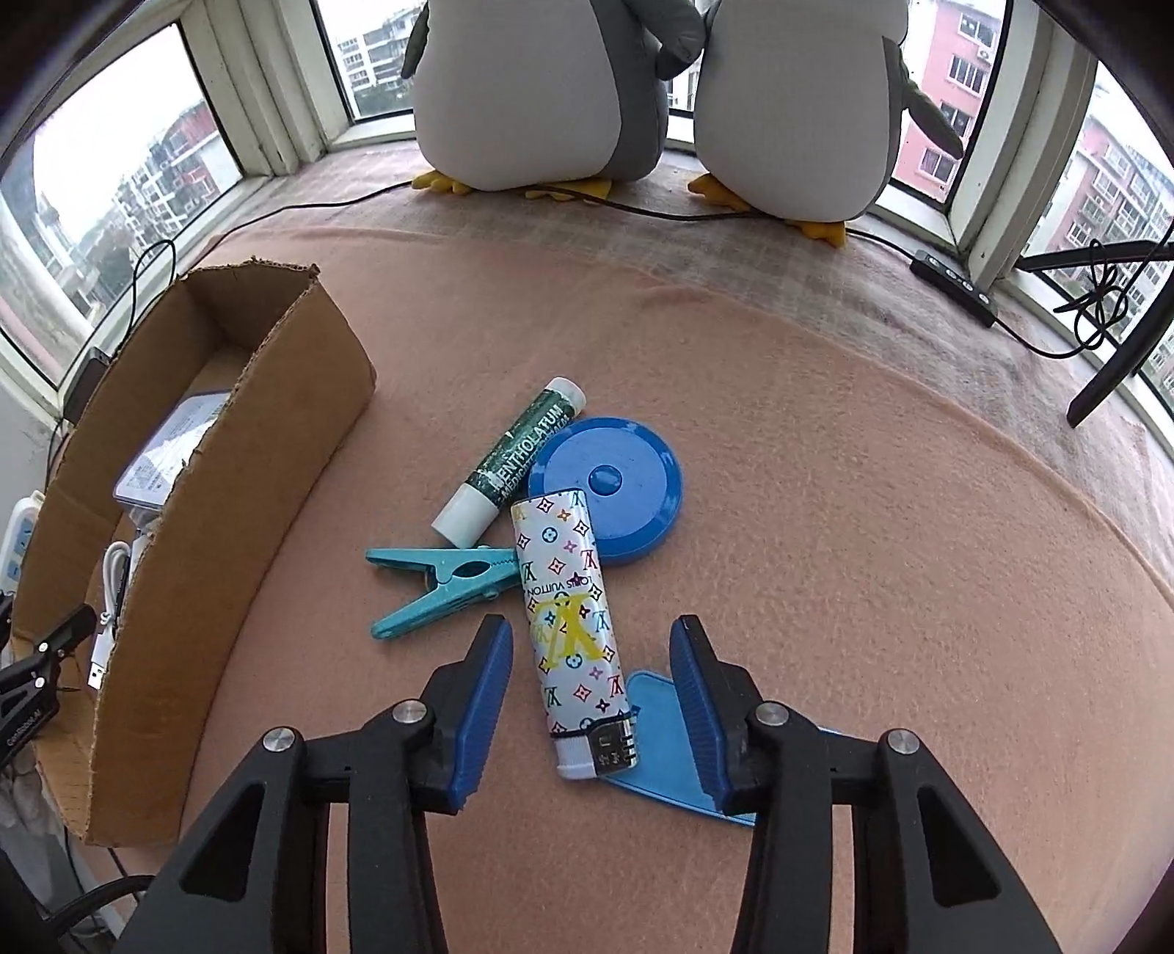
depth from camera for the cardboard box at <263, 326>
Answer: 175 millimeters.
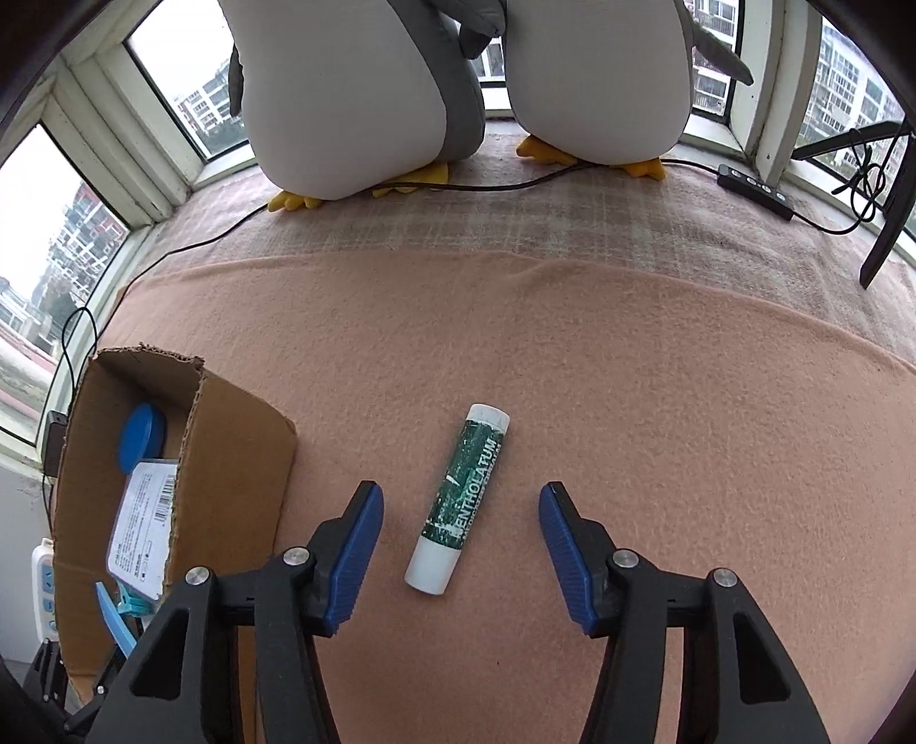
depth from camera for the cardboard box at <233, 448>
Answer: 107 millimeters.
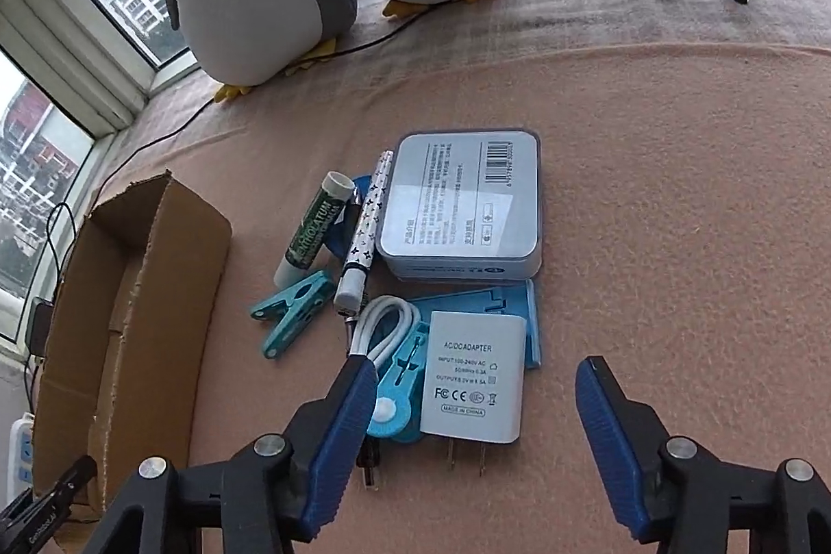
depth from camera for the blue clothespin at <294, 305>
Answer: 202 millimeters.
